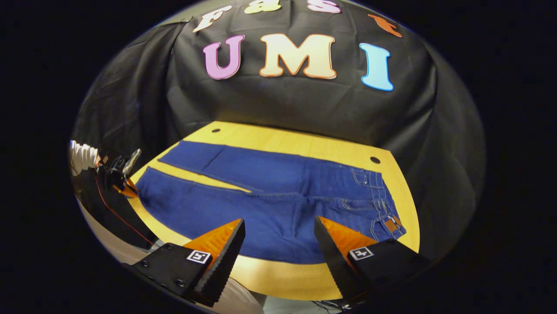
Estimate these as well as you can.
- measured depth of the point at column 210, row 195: 32.9 cm
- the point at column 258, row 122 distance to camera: 63.8 cm
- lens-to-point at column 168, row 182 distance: 35.0 cm
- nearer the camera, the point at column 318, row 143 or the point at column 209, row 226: the point at column 209, row 226
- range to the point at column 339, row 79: 41.5 cm
